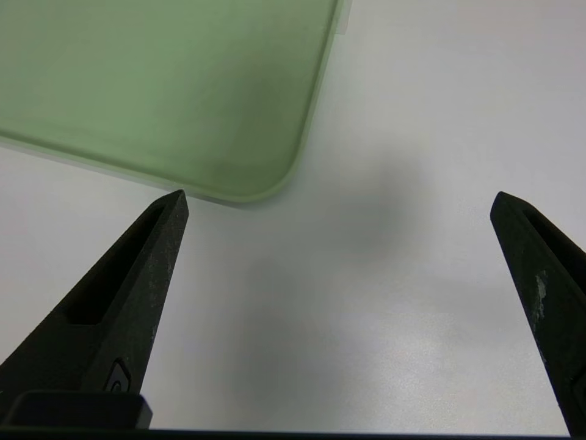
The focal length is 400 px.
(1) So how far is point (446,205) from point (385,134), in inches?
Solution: 2.1 in
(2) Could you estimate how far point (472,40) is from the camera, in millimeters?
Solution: 222 mm
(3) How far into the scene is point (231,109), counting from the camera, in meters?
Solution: 0.235 m
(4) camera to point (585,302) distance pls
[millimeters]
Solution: 75 mm
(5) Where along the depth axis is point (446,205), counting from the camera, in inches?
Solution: 8.5 in
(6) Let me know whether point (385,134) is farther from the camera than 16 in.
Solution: No
